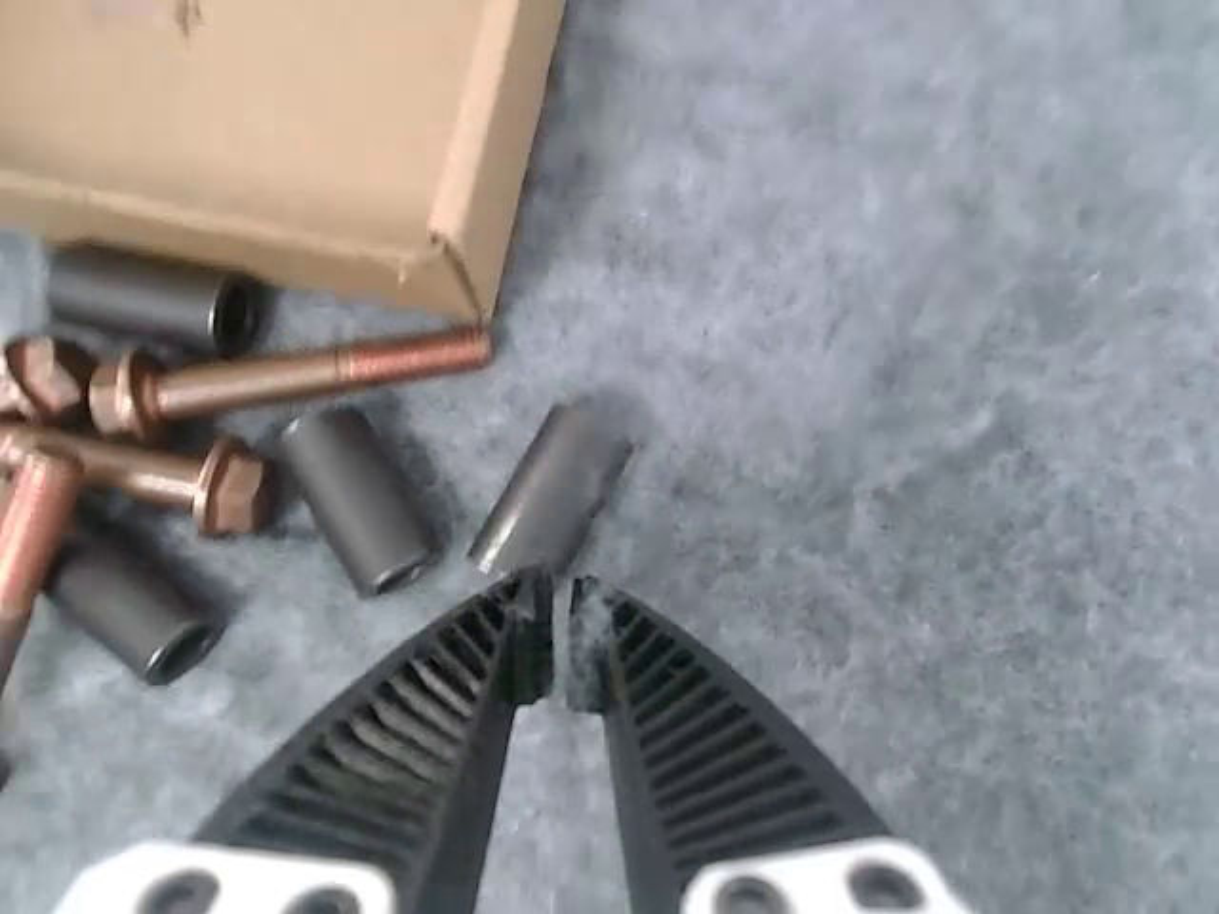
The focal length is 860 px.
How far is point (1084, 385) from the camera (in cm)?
17.1
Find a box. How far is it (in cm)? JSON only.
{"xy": [499, 134], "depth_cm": 15.1}
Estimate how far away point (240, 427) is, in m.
0.177
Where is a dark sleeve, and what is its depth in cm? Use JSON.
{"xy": [555, 488], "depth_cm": 15.8}
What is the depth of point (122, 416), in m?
0.163
